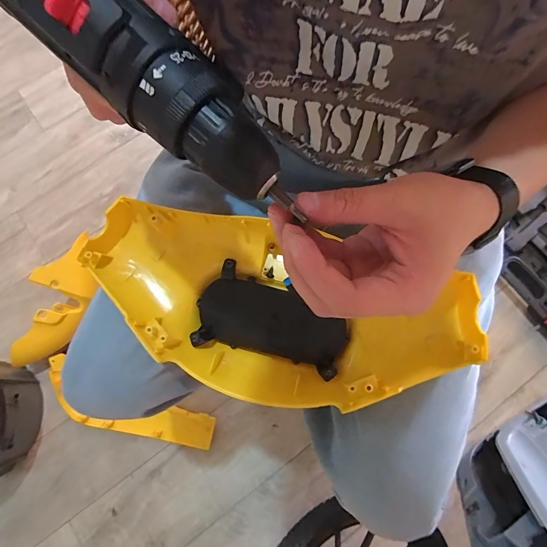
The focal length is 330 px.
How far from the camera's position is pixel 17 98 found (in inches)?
44.27

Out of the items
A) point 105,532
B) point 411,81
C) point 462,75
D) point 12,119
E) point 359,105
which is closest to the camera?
point 462,75

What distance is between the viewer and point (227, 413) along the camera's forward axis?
75.9 centimetres

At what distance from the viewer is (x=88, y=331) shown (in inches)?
13.59

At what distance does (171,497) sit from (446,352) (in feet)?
2.374

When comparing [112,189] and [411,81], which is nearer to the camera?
[411,81]

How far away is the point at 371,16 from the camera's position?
0.778ft

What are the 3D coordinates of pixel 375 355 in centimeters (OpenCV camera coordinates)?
(10.2, 8.1, 31.3)

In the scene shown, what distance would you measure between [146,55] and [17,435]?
0.875 m

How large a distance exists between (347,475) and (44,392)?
2.720 feet

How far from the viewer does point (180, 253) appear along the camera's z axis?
351 mm

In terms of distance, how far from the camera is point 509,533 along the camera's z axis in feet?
1.068

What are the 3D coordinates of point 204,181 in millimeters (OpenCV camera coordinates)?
(-76, -102, 376)

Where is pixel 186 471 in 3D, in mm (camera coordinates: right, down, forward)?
(-196, 453, 735)

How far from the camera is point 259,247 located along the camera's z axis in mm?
333

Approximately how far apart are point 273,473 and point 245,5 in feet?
2.665

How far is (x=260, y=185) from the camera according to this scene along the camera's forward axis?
6.76 inches

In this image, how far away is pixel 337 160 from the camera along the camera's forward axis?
35.2 cm

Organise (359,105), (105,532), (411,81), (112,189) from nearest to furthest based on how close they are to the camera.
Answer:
1. (411,81)
2. (359,105)
3. (105,532)
4. (112,189)

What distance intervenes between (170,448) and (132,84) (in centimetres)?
79.7

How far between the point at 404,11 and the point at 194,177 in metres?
0.245

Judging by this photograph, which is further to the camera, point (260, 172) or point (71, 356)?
point (71, 356)

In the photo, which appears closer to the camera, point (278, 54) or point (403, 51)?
point (403, 51)
